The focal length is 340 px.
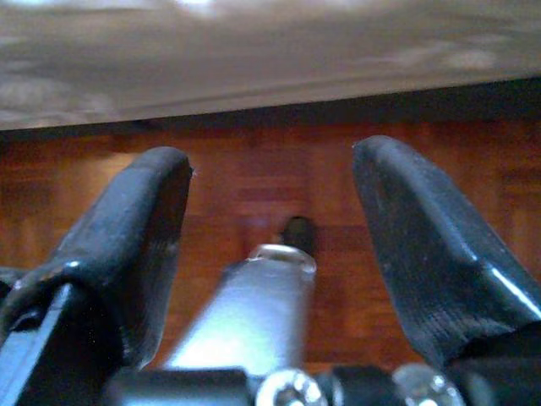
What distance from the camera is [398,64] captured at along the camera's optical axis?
0.359 m

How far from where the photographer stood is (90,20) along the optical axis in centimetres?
29.1

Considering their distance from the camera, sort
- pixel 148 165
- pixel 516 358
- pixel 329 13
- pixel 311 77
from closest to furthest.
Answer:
pixel 516 358, pixel 148 165, pixel 329 13, pixel 311 77

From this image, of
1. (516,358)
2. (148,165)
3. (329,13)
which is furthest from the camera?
(329,13)

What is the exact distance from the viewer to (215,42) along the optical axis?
310 millimetres

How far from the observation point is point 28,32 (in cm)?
30.0

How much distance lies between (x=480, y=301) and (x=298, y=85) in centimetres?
36.5

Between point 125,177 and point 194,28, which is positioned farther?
point 194,28

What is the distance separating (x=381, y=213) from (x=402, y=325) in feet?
0.083

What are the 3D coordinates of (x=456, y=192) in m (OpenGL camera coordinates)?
(0.036, 0.002, -0.065)

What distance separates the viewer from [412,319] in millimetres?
70

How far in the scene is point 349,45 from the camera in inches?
12.54

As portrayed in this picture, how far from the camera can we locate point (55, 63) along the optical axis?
0.339 meters

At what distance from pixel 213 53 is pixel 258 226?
40.8 centimetres

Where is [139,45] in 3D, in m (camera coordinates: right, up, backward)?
(-0.119, 0.145, -0.315)

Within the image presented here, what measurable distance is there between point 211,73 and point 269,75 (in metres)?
0.061

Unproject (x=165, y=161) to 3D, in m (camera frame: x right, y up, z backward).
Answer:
(-0.024, 0.009, -0.079)

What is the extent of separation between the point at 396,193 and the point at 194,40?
0.958 feet

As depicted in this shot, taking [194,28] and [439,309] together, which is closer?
[439,309]

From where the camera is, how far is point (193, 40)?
0.309m

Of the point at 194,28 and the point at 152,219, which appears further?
the point at 194,28

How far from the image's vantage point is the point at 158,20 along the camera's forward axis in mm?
289

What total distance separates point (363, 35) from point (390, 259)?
0.285m
